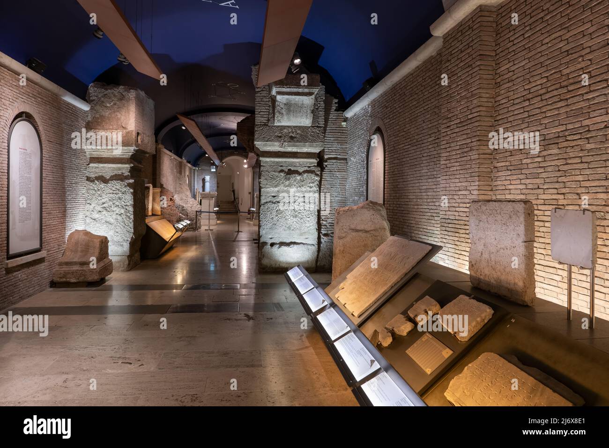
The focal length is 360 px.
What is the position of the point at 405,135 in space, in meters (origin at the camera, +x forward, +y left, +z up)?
(7.91, -2.24, 1.95)

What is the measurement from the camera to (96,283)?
7.15 m

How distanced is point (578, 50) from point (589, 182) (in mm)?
1432

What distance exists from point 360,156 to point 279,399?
8338 millimetres

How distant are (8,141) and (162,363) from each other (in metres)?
4.67

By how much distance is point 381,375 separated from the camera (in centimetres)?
227

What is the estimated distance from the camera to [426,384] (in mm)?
2387

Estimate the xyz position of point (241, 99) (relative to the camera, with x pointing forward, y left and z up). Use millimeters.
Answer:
(12648, 2228, 4414)

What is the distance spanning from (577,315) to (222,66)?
1016cm

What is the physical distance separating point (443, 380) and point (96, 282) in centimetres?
699

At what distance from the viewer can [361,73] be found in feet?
31.0

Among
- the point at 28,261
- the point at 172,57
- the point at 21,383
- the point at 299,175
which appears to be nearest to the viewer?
the point at 21,383

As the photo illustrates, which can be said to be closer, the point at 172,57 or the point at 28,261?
the point at 28,261

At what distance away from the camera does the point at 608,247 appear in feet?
11.6

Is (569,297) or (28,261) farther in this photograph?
(28,261)

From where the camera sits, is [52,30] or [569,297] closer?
[569,297]

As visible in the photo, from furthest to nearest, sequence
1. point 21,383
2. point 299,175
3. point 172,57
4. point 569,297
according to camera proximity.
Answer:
point 172,57, point 299,175, point 21,383, point 569,297

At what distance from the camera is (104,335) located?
451cm

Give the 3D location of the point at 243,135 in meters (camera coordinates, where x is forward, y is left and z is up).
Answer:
(13.38, 2.29, 3.30)

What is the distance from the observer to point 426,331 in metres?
2.88

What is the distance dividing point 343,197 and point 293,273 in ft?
20.9

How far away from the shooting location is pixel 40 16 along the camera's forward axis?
233 inches

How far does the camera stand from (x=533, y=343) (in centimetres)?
222
